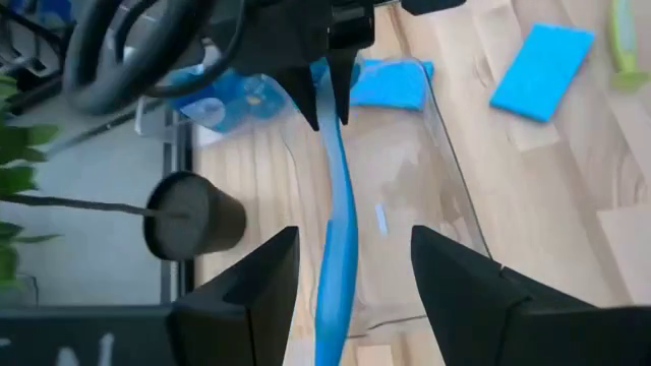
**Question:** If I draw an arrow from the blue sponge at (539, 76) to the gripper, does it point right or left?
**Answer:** left

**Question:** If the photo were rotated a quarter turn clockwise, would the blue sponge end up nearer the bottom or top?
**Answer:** bottom

